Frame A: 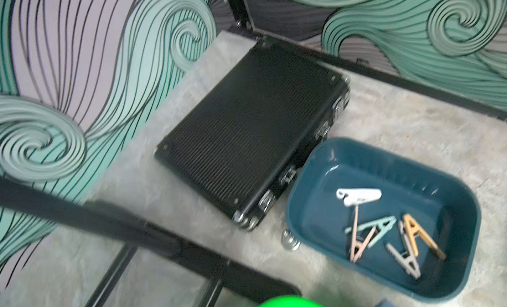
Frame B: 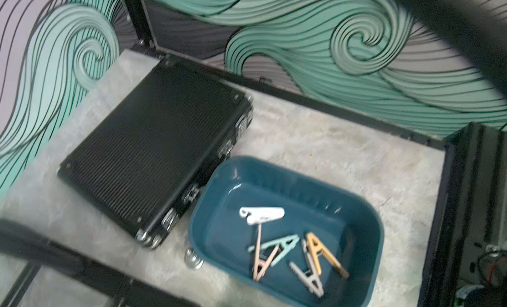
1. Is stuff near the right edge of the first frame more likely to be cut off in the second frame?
no
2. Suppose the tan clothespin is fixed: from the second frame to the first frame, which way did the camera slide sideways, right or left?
left
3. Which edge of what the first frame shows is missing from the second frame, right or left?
left
